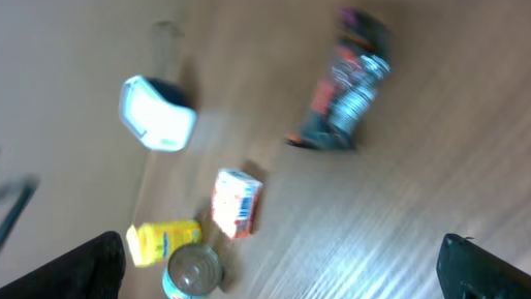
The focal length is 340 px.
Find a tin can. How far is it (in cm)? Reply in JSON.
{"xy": [193, 271], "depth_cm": 44.1}
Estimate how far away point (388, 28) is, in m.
0.268
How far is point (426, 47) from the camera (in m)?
0.243
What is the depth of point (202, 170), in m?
0.533
